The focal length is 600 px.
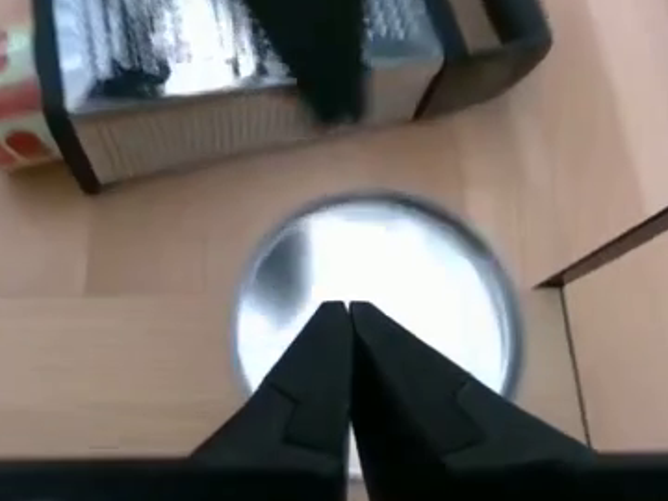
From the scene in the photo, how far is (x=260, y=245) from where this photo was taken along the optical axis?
29.2 centimetres

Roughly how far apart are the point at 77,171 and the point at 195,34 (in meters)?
0.080

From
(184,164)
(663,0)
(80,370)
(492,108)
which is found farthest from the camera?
(663,0)

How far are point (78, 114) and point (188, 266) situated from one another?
0.089m

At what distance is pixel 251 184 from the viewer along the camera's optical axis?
0.301 metres

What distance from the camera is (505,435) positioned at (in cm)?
6.2

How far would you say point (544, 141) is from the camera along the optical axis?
12.81 inches

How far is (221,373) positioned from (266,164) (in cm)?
12.1

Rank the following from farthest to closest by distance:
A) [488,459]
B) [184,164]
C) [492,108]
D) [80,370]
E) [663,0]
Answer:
[663,0] > [492,108] > [184,164] > [80,370] > [488,459]

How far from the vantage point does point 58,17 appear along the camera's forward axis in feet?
0.764

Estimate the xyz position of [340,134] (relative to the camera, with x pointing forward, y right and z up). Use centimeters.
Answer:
(31.5, 0.3, 6.1)

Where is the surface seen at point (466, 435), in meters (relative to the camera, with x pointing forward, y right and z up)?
(0.062, 0.013, -0.019)

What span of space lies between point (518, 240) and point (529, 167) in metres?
0.042

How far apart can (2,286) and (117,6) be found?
5.45 inches

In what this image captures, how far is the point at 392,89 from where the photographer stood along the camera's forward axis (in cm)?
28.3

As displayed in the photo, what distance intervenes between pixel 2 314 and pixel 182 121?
10.5 cm

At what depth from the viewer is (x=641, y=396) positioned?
0.287 meters

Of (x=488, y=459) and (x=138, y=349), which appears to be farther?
(x=138, y=349)

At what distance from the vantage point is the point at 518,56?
0.951 feet

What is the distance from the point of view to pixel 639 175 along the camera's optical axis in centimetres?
32.4

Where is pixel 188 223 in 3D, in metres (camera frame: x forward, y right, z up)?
(0.292, -0.072, 0.013)

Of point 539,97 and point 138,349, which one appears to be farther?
point 539,97

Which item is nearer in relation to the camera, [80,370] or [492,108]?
[80,370]
